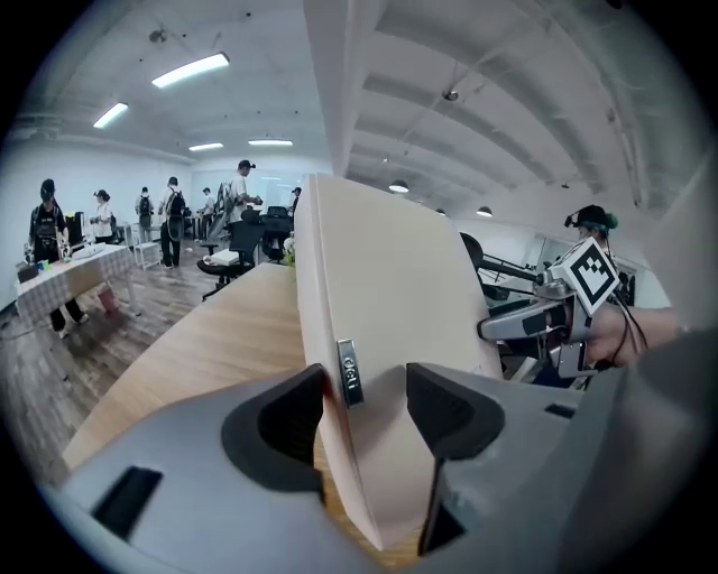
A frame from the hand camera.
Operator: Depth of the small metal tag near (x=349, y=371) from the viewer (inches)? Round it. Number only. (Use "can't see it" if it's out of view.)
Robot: 3
